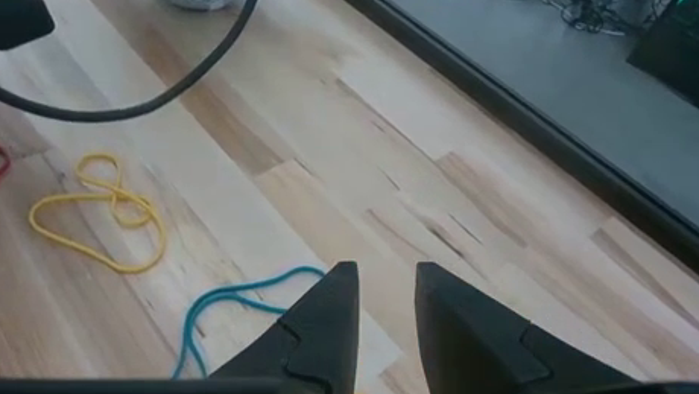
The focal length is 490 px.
Which is closest to the camera between pixel (29, 353) and pixel (292, 339)? -> pixel (292, 339)
Compute the depth of pixel (600, 70) in camera coordinates. Answer in meters. No need to be exact. -> 2.36 m
How far off is pixel (666, 134) from pixel (29, 353) (meters)? No need to be exact. -> 2.42 m
